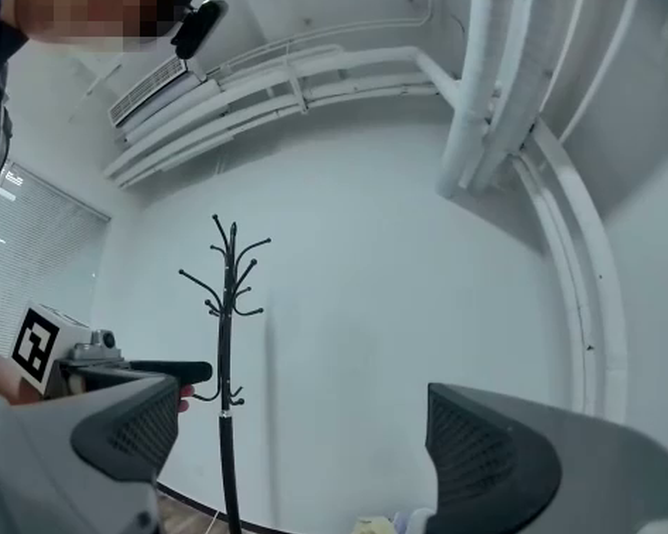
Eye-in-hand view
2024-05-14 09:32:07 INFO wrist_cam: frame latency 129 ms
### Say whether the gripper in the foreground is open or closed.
The gripper is open.

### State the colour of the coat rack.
The coat rack is black.

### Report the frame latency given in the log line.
129 ms

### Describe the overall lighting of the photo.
Dim, cool-toned indoor light

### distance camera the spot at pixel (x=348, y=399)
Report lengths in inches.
36.5

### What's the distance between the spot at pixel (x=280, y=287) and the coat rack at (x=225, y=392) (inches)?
25.8

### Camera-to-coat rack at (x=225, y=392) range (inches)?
24.5

